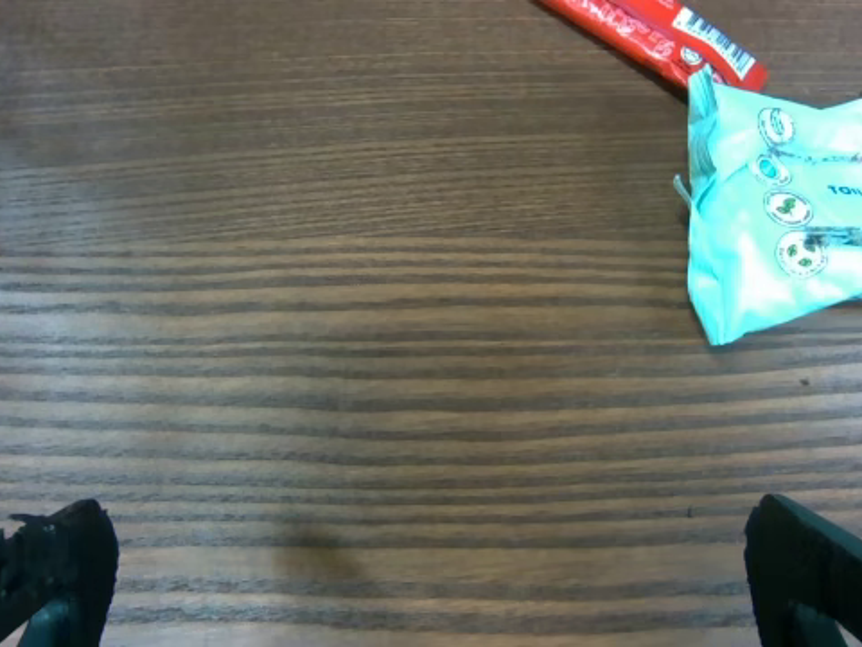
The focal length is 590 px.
Is the teal wipes packet at (852, 198) right of the gripper or left of it? -> right
Seen from my wrist camera, is the teal wipes packet at (852, 198) above or below my line, and how far? -> 3.0 cm up
How far should the end effector advance along its axis to be level with the teal wipes packet at (852, 198)? -> 10.2 cm
